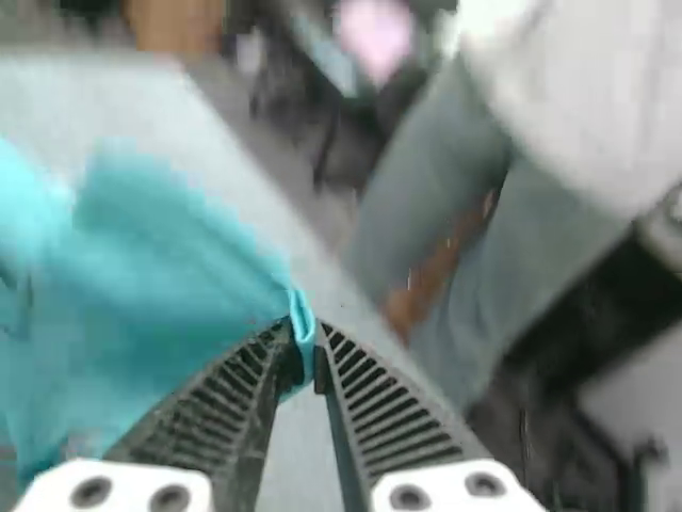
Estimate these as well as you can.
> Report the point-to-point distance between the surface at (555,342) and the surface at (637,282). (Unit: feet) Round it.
1
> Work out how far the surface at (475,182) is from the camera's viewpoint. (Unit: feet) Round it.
2
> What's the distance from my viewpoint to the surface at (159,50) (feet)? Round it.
8
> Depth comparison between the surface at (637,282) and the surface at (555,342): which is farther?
surface at (555,342)
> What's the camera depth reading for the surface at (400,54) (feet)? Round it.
7
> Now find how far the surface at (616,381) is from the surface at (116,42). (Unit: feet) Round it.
7
